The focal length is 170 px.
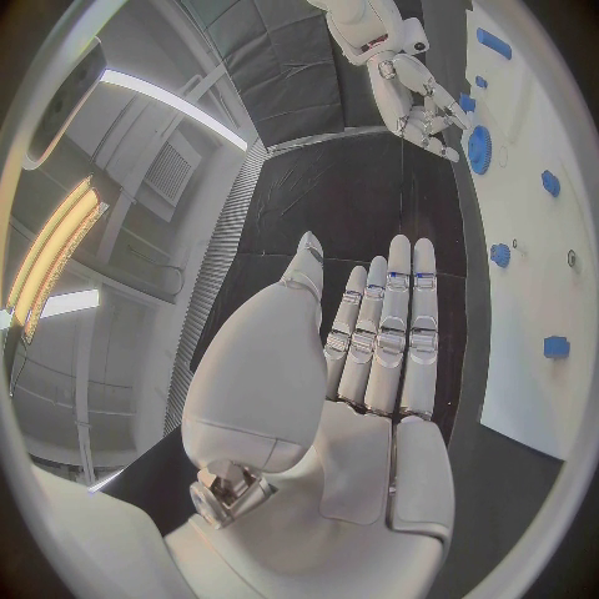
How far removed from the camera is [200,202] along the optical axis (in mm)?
1719

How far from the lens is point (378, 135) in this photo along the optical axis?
80.2 cm

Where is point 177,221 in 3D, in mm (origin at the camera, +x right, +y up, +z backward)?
(-1554, 798, -1667)

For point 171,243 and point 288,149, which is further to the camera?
point 171,243

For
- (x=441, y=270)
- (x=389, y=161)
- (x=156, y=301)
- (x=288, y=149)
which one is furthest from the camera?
(x=156, y=301)

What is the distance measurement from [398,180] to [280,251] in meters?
0.712

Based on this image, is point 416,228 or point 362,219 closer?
point 416,228

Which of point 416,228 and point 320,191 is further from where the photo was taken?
point 320,191

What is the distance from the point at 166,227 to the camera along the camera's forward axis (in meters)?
1.634

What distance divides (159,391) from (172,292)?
897mm

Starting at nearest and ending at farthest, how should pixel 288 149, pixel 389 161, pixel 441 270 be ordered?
1. pixel 441 270
2. pixel 389 161
3. pixel 288 149

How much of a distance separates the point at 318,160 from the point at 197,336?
1407mm

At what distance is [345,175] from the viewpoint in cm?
84.0

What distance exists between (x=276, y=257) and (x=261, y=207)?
0.419 meters

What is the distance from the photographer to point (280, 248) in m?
0.943

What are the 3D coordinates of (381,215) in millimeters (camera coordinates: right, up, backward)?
(365, 322, -695)

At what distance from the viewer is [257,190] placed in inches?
47.73

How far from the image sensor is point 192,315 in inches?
52.71

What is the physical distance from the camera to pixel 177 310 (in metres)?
1.483

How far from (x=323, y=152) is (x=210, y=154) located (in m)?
1.904

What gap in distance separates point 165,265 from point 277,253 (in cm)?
170.4

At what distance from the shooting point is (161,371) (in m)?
1.365

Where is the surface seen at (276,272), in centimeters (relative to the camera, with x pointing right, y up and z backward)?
(-14.5, 12.8, -91.5)
